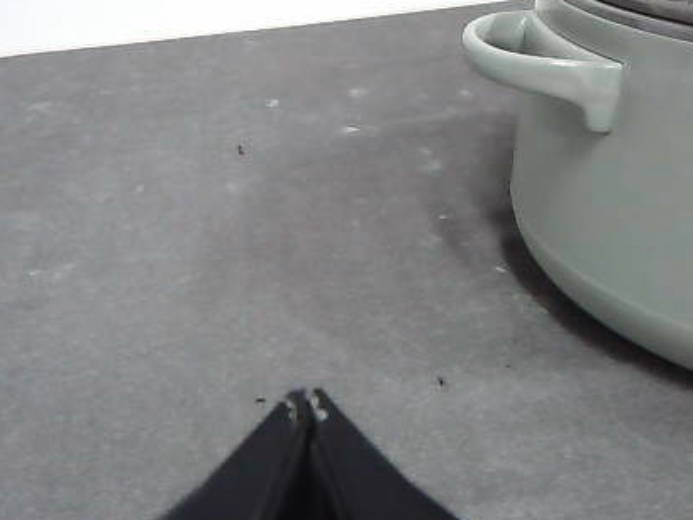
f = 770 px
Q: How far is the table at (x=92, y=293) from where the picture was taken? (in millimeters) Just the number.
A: 374
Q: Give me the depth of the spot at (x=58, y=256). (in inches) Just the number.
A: 16.0
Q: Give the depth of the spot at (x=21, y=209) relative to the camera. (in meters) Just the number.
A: 0.452
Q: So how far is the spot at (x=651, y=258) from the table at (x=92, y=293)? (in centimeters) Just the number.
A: 25.2
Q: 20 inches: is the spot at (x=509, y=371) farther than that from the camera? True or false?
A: False.
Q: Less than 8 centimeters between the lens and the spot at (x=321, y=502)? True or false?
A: False.
